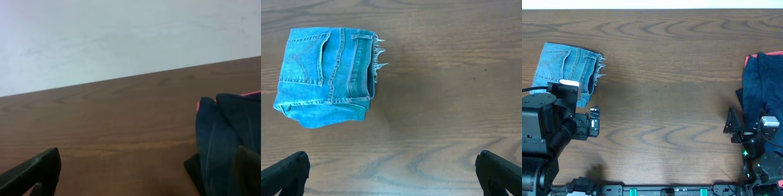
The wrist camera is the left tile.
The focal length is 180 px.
Looking at the pale wall at (136,37) and the spot at (12,61), what sits nearer the lens is the pale wall at (136,37).
By my estimate, the spot at (248,22) is 0.497 m from the camera.
The depth of the spot at (246,151) is 0.081 m.
From where the picture was taken, the spot at (167,10) is about 0.509 m away.
Between the spot at (119,10) and the spot at (146,131), the greater distance from the camera belongs to the spot at (119,10).
Along the camera's viewing axis, the spot at (113,59) is 0.602 m out.
Taking depth into account, the spot at (146,131) and the pale wall at (136,37) are 0.326 m apart.
